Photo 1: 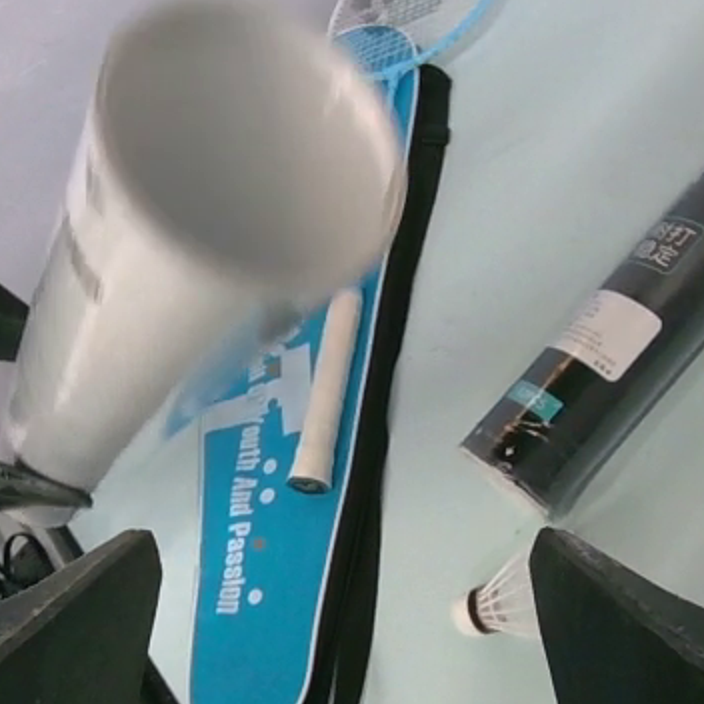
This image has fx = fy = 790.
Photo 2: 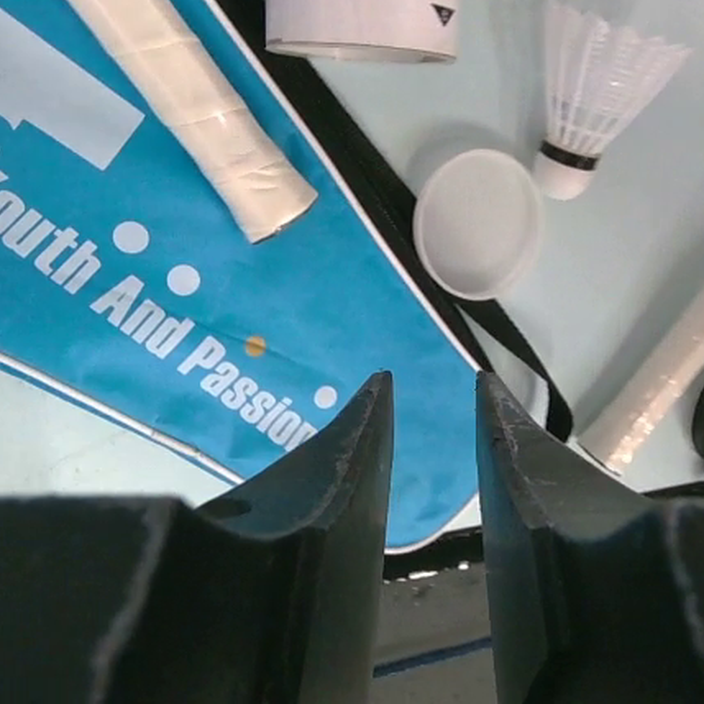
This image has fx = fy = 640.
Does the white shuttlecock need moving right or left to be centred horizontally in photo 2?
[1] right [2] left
2
